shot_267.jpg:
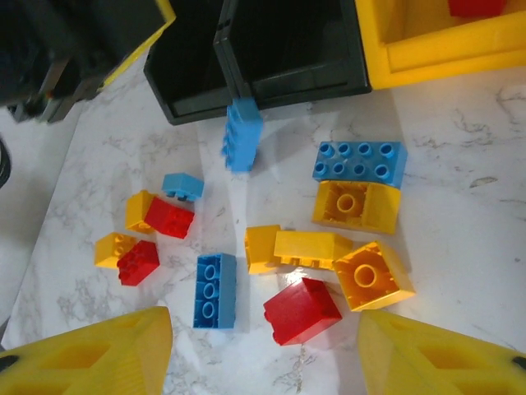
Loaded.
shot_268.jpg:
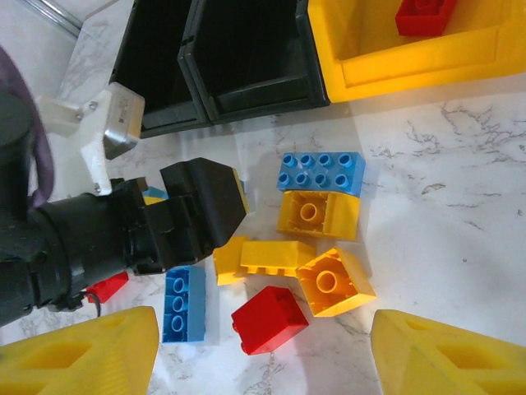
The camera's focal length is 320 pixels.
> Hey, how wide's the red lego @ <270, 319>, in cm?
5cm
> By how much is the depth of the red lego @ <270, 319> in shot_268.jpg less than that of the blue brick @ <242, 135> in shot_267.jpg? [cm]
6cm
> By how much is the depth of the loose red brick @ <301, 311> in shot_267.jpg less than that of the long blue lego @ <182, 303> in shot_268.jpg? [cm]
6cm
